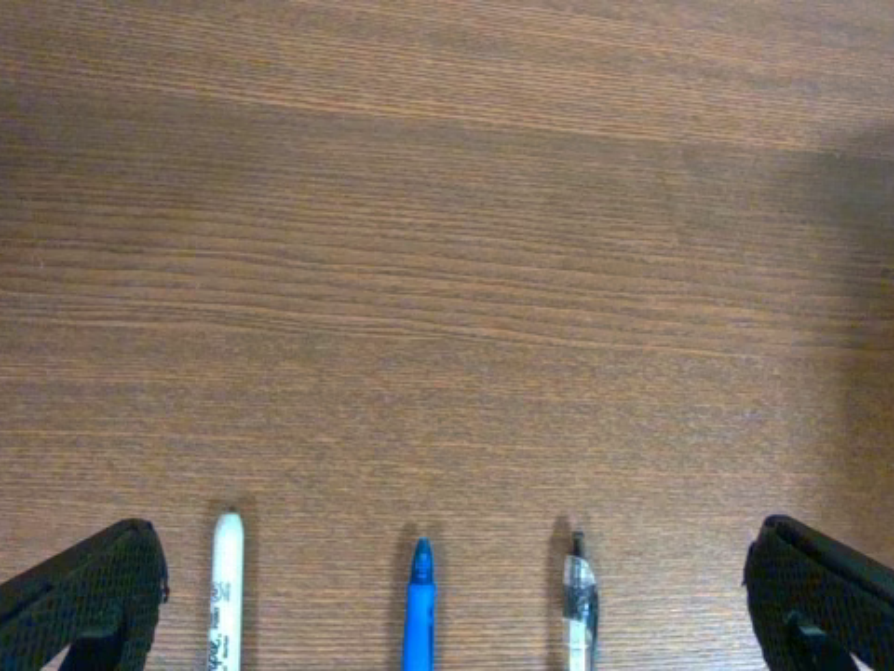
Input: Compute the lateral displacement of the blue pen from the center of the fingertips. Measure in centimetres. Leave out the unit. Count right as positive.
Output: -1.7
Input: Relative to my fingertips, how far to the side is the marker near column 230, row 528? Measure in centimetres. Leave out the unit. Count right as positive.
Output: -9.0
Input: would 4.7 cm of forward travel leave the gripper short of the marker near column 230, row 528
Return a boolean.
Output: True
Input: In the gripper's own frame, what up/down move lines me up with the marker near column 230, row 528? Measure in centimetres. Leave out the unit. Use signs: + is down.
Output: 9.6
